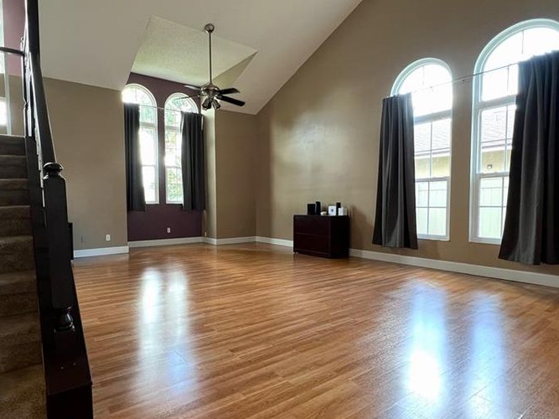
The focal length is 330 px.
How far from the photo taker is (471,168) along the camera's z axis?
16.2 feet

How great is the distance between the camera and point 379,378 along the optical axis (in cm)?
197

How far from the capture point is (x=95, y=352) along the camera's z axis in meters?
2.03

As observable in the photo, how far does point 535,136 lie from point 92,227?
6661 mm

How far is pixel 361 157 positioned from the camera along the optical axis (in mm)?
6213

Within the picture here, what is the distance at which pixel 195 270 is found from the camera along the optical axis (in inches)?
188

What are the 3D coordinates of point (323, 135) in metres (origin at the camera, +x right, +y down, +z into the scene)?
(0.81, -1.48, 6.85)

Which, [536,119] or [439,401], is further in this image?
[536,119]

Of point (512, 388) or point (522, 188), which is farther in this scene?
point (522, 188)

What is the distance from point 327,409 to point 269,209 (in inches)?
262

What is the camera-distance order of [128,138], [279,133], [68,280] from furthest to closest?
[279,133]
[128,138]
[68,280]

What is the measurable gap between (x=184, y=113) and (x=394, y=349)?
6901 mm

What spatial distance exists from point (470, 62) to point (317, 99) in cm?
273

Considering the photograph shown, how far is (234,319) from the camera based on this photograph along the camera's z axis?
278 cm

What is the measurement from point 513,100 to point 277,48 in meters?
3.97

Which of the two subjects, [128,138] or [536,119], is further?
[128,138]

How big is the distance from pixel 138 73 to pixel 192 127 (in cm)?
165

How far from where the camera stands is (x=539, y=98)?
4.26 metres

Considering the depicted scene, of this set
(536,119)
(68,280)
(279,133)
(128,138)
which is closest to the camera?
(68,280)

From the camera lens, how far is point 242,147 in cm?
830

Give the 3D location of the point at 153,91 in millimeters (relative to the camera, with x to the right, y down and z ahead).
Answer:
(-2954, -2716, 7305)

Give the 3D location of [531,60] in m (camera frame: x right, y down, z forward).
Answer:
(2.84, -1.71, 4.35)

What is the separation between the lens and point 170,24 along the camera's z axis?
17.5ft
